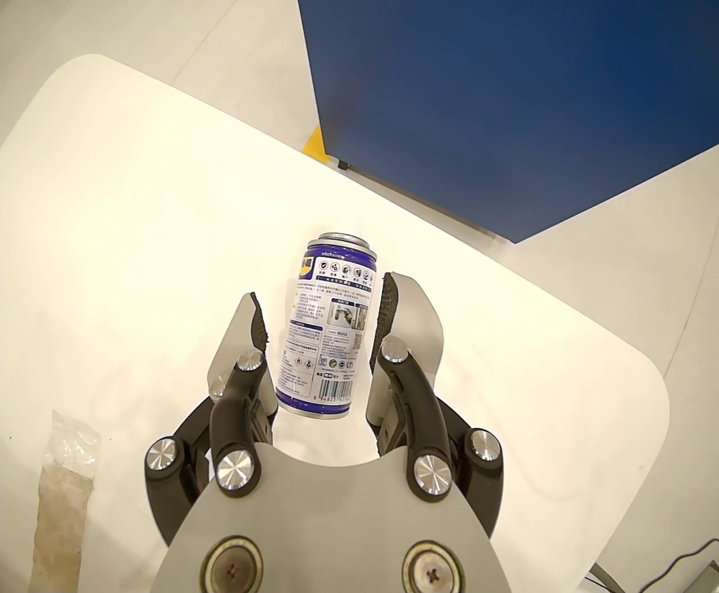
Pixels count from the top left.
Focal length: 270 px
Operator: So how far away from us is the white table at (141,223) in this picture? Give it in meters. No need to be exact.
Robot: 0.21 meters.
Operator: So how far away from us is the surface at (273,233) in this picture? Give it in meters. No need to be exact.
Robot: 0.20 meters.
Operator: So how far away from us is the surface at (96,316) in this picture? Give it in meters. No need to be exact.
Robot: 0.20 meters.
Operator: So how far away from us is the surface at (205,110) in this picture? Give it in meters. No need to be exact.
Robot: 0.21 meters.
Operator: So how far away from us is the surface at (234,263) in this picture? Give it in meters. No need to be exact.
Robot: 0.20 meters.
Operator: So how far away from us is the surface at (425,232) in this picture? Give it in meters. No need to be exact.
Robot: 0.19 meters.
